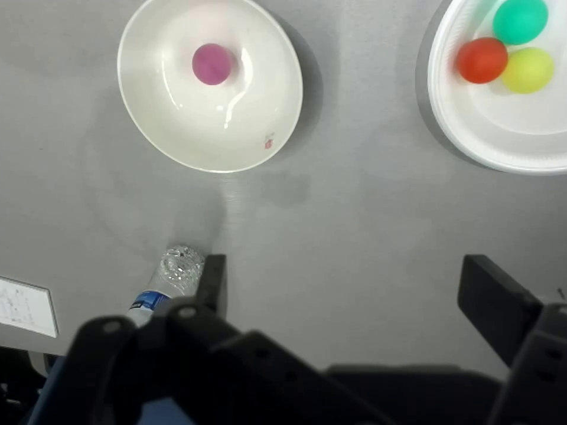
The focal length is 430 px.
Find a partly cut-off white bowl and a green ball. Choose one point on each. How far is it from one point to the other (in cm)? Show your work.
Partly cut-off white bowl: pixel (220, 127), depth ≈ 46.7 cm
Green ball: pixel (519, 22), depth ≈ 35.1 cm
Gap in the image plane ≈ 25.9 cm
Depth gap = 46.7 - 35.1 = 11.6 cm
Straight-line distance = √(gap in the image plane² + depth gap²) = √(25.9² + 11.6²) = 28.4 cm
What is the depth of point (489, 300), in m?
0.14
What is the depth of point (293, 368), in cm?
8.8
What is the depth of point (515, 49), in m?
0.38
